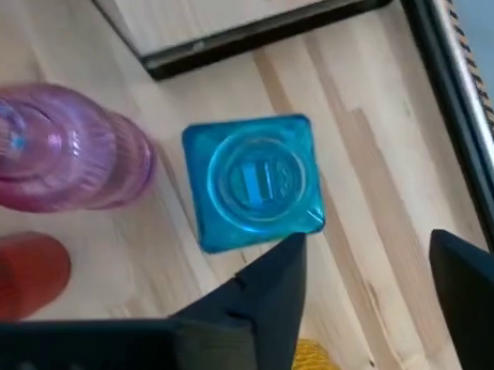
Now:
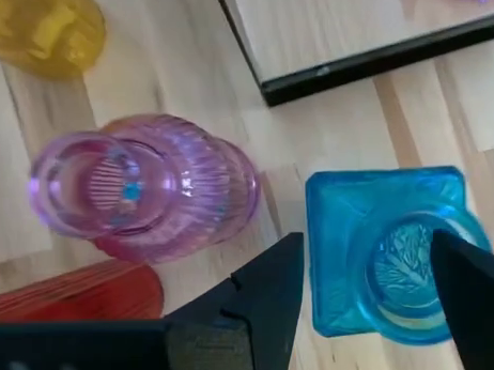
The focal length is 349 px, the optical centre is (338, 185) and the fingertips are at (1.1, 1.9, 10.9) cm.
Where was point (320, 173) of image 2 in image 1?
[198, 126]
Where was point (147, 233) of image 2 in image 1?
[33, 183]
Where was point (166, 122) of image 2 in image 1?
[51, 90]
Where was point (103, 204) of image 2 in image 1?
out of view
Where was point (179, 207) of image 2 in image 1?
[66, 162]
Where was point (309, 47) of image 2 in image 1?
[182, 25]
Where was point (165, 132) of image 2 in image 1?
[51, 98]
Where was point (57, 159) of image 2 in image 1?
out of view
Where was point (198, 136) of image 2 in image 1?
[83, 102]
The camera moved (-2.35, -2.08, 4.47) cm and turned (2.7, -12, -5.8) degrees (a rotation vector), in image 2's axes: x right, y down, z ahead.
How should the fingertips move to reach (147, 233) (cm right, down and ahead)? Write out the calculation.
In image 1: (33, 183)
Lens distortion: small
With the camera's turn undone = (33, 183) rotated by (-2.7, 12, 5.8) degrees = (144, 175)
Parallax in y = 175 - 233 = -58 px
Pixels from centre = 175 - 185 = -10 px
Depth = (focal length * move down - pixels from centre * move ahead) / parallax = (349 * (-2.08) - (-10) * 4.47) / (-58) = (-725.92 - (-44.7)) / (-58) = -681.22 / (-58) = 11.7 cm
Right of the camera = (x - centre x) * depth / focal length = (147 - 338) * 11.7 / 349 = -6.4 cm
Down from the camera = (y - centre y) * depth / focal length = (233 - 185) * 11.7 / 349 = 1.6 cm
Offset = (right, down, depth) - fingertips = (-6.4, 1.6, 11.7) - (1.1, 1.9, 10.9) = (-7.5, -0.3, 0.8) cm
Would closing now pinch that exact spot? no
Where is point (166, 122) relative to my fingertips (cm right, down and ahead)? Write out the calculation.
In image 1: (51, 90)
Lens distortion: small
With the camera's turn undone = (51, 90) rotated by (-2.7, 12, 5.8) degrees = (167, 97)
Parallax in y = 97 - 122 = -25 px
Pixels from centre = 97 - 185 = -88 px
Depth = (focal length * move down - pixels from centre * move ahead) / parallax = (349 * (-2.08) - (-88) * 4.47) / (-25) = (-725.92 - (-393.36)) / (-25) = -332.56 / (-25) = 13.3 cm
Right of the camera = (x - centre x) * depth / focal length = (166 - 338) * 13.3 / 349 = -6.6 cm
Down from the camera = (y - centre y) * depth / focal length = (122 - 185) * 13.3 / 349 = -2.4 cm
Offset = (right, down, depth) - fingertips = (-6.6, -2.4, 13.3) - (1.1, 1.9, 10.9) = (-7.7, -4.3, 2.4) cm
Would closing now pinch that exact spot? no
